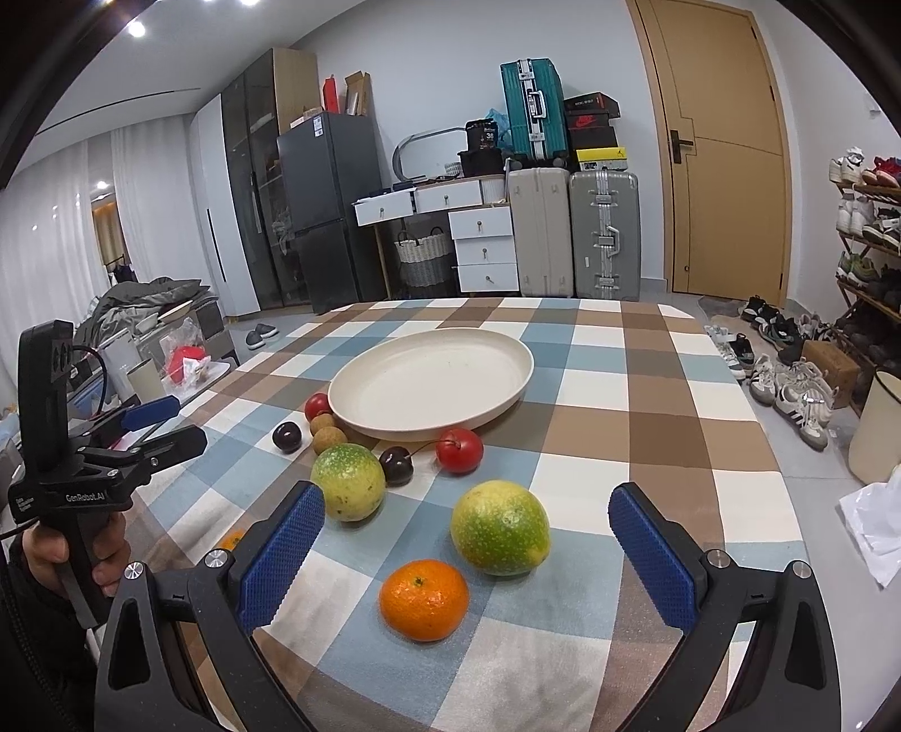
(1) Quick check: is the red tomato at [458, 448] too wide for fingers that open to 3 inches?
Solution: no
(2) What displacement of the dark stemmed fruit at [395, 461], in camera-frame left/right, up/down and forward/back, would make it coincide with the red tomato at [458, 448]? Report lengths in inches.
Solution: 1.9 inches to the right, 0.5 inches up, 0.2 inches back
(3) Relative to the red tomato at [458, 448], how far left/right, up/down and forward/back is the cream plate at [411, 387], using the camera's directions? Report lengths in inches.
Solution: 2.2 inches to the left, 1.8 inches up, 5.4 inches forward
